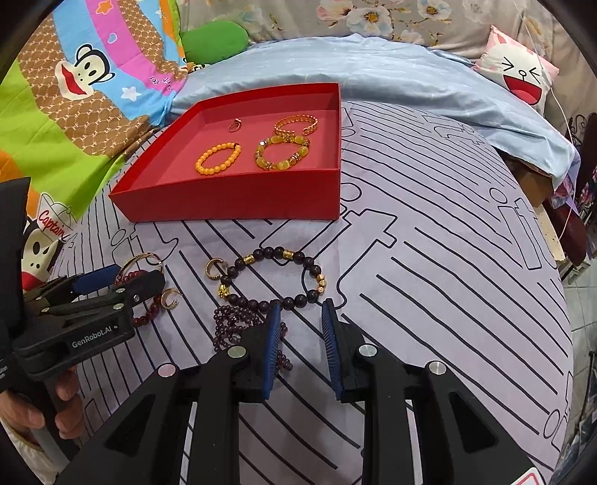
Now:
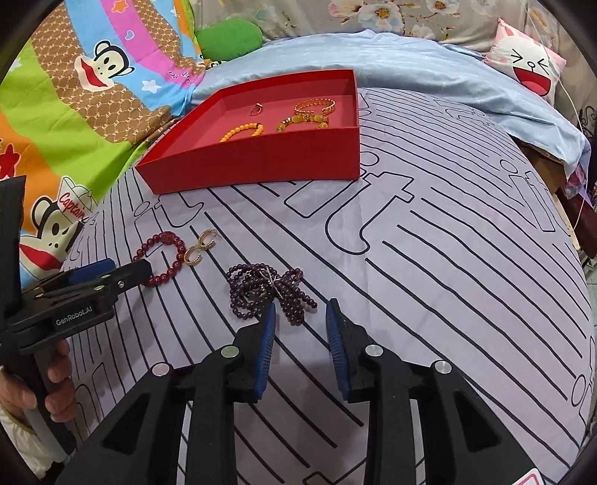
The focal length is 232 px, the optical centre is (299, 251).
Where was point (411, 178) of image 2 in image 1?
[394, 216]
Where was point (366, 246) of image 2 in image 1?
[343, 300]
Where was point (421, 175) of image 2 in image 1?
[404, 213]
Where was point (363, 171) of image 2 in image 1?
[343, 207]
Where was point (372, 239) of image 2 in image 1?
[350, 292]
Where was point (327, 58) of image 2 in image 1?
[312, 65]
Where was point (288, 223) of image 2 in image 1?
[263, 270]
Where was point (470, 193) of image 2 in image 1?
[455, 232]
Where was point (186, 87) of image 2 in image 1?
[167, 93]
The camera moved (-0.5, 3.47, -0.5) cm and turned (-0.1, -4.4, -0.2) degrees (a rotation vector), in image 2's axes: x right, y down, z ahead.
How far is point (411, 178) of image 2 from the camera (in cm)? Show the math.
Match in image 1: (394, 216)
Lens distortion: too large to triangulate
Estimated depth ≈ 17.8 cm
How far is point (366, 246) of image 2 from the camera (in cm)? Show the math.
Match in image 1: (343, 300)
Lens distortion: small
Without the rotation = (343, 300) rotated by (0.1, 4.4, 0.2) degrees = (362, 301)
Disparity in y = 301 - 246 = 55 px
Pixels from centre = 301 - 251 = 50 px
Depth = (focal length × move down - pixels from centre × move ahead) / disparity = (232 × 3.47 - 50 × (-0.5)) / 55 = (805.04 - (-25)) / 55 = 830.04 / 55 = 15.1 cm
